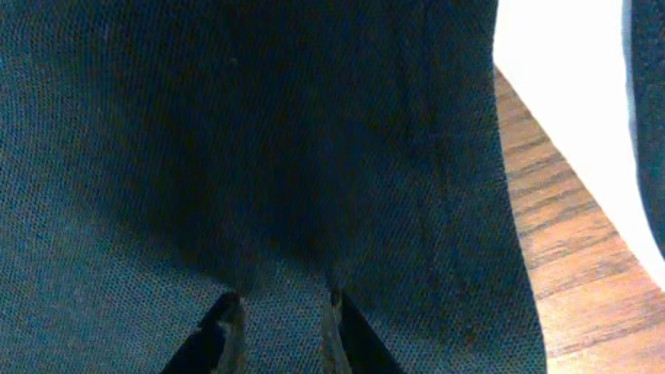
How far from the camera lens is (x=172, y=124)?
93 mm

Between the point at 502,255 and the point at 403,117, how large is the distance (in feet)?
0.123

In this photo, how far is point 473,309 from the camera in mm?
108

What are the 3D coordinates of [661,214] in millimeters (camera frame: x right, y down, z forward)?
(68, 6, 106)

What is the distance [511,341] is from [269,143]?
0.069 metres

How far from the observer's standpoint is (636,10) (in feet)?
0.289

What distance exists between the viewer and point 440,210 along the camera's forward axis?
10.2cm

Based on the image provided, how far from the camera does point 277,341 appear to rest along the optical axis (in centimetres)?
11.1

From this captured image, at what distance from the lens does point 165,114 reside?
9.2 cm

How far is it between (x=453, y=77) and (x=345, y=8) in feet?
0.082

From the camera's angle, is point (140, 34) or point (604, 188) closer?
point (140, 34)

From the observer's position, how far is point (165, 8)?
84 millimetres

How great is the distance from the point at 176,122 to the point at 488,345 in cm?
8.3

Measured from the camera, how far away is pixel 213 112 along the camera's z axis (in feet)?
0.304

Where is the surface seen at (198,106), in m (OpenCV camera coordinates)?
(-0.027, -0.016, 0.092)

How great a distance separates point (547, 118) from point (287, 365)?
0.080 metres

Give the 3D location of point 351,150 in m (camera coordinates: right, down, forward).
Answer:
(0.004, -0.008, 0.097)

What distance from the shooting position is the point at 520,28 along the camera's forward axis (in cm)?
9.2

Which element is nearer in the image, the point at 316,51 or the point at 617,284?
the point at 316,51

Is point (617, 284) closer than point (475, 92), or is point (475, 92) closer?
point (475, 92)
